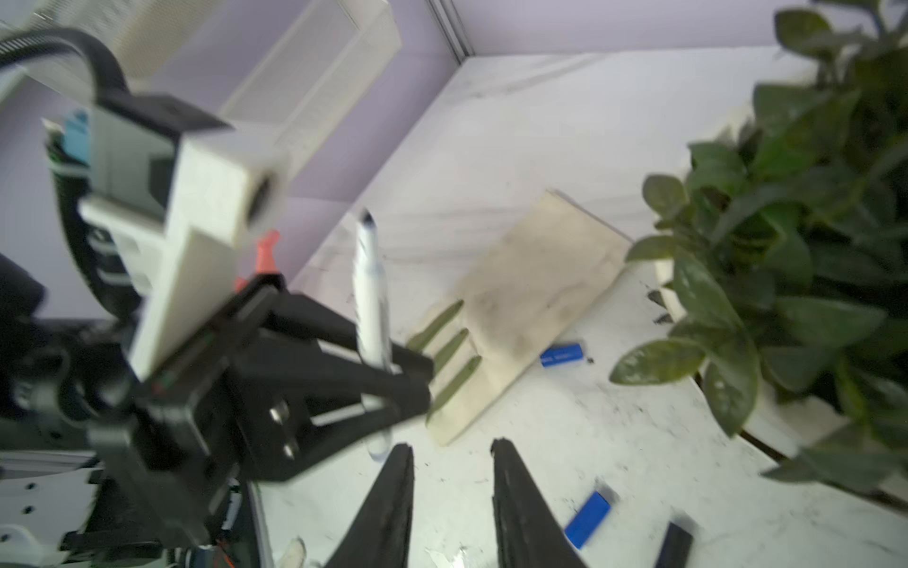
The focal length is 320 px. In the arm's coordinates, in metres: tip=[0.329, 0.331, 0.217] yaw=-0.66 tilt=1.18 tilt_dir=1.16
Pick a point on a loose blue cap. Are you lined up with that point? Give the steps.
Loose blue cap: at (563, 356)
Where the gripper would land, going straight down: (582, 497)
Error right in the picture ≈ 0.012 m, after correcting for the viewing angle (in raw pixels, the point is left of the landing spot)
Error up in the picture ≈ 0.093 m
Picture right, in the arm's axes = (cos(yaw), sin(yaw)) = (cos(-0.66), sin(-0.66)) = (0.790, -0.613)
Picture up, in the arm's axes = (-sin(yaw), cos(yaw)) = (0.613, 0.790)
Move = error right · picture right + error up · picture up = 0.012 · (0.790, -0.613) + 0.093 · (0.613, 0.790) = (0.066, 0.066) m
Target = tip + move = (0.329, 0.331) + (0.066, 0.066) = (0.395, 0.397) m
Distance to move = √(0.066² + 0.066²) = 0.093 m
Lined up (within 0.02 m)? 0.093 ≥ 0.02, so no
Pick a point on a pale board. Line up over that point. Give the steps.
Pale board: at (530, 299)
Where the gripper would land, going straight down: (582, 497)
Error right in the picture ≈ -0.006 m
Error up in the picture ≈ 0.148 m
Picture right, in the arm's axes = (cos(yaw), sin(yaw)) = (cos(-0.66), sin(-0.66)) = (0.790, -0.613)
Picture up, in the arm's axes = (-sin(yaw), cos(yaw)) = (0.613, 0.790)
Move = error right · picture right + error up · picture up = -0.006 · (0.790, -0.613) + 0.148 · (0.613, 0.790) = (0.086, 0.121) m
Target = tip + move = (0.329, 0.331) + (0.086, 0.121) = (0.415, 0.452) m
Distance to move = √(0.086² + 0.121²) = 0.148 m
Lined up already (within 0.02 m)? 0.148 ≥ 0.02, so no
